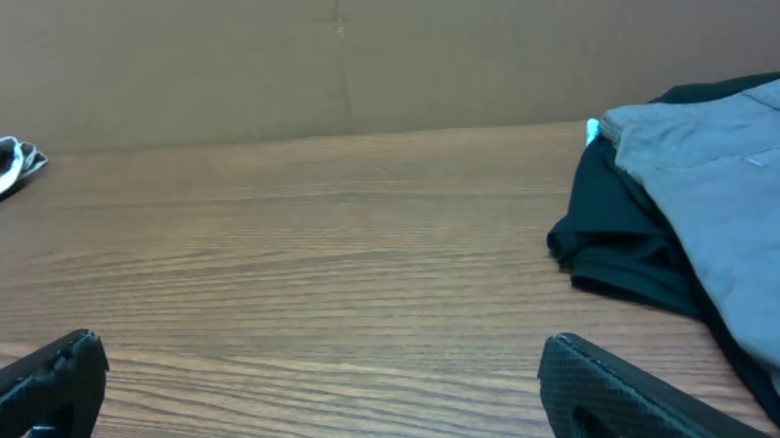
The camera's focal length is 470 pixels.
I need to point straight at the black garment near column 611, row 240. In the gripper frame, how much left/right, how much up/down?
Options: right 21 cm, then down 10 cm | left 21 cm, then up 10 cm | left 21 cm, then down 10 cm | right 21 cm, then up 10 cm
right 21 cm, then down 10 cm
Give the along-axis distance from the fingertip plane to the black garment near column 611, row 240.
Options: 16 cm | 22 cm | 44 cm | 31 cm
22 cm
